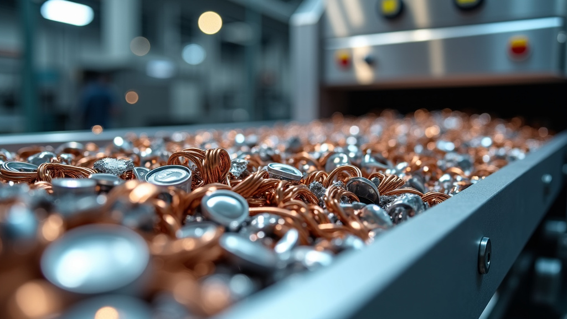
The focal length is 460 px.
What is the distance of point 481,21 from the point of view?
2230 mm

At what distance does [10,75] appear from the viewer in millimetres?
4113

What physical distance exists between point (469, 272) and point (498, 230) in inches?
5.5

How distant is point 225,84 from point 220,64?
0.91 meters

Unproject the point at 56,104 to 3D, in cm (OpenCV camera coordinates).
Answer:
(-361, -87, 729)

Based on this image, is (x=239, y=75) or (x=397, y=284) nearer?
(x=397, y=284)

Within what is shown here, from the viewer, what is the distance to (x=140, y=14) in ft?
34.2

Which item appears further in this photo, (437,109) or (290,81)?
(290,81)

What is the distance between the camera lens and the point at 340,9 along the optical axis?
2.63m

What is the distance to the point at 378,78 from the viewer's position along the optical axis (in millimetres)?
2496

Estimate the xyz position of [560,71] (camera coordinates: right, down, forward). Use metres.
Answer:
(1.25, -0.40, 2.07)

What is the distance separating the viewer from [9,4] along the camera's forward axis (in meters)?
8.86

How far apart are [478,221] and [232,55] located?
51.0 ft

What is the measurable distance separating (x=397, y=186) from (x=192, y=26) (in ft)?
38.1

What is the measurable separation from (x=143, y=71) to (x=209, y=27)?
2.50 m

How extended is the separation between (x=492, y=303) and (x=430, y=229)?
1.58m

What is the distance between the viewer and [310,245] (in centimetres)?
46

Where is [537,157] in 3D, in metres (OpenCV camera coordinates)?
(0.56, -0.01, 1.02)

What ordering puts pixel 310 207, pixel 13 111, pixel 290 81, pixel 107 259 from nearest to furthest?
pixel 107 259 < pixel 310 207 < pixel 13 111 < pixel 290 81

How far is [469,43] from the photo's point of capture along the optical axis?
89.0 inches

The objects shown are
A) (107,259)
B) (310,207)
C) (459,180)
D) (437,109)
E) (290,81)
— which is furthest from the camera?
(290,81)

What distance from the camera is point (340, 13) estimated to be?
263 cm
